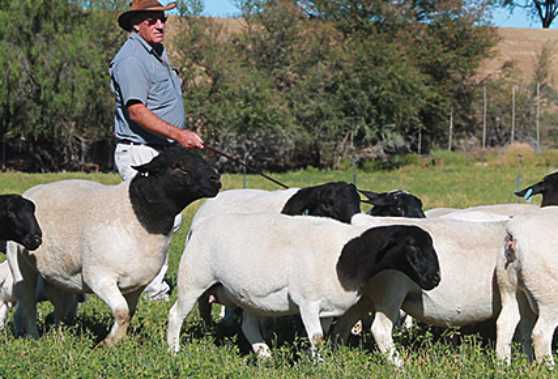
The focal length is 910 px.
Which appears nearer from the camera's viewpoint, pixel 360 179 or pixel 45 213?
pixel 45 213

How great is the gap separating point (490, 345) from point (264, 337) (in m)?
2.03

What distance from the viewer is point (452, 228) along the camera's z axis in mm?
8218

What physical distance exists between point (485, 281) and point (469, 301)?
0.71ft

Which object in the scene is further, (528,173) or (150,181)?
(528,173)

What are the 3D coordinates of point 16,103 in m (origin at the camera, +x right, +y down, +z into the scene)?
(-11.09, -3.61, 37.88)

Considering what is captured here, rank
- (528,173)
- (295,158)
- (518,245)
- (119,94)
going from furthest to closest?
(295,158), (528,173), (119,94), (518,245)

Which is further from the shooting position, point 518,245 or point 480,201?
point 480,201

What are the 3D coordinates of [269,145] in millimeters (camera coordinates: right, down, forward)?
(-458, -2185, 45360)

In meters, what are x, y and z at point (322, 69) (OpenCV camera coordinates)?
(2.20, -6.11, 46.46)

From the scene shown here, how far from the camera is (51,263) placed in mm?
8224

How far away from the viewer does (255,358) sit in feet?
26.5

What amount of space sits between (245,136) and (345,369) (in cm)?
3743

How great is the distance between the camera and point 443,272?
7.82 metres

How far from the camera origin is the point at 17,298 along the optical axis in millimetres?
8707

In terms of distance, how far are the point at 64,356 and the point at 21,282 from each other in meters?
1.71

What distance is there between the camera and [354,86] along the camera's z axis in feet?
152

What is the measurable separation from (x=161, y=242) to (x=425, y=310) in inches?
93.4

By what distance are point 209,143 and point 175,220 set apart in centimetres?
3548

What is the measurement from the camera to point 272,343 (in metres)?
8.55

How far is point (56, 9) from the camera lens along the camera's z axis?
123ft

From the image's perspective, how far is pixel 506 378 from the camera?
261 inches

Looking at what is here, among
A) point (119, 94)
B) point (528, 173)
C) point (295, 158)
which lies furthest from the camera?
point (295, 158)
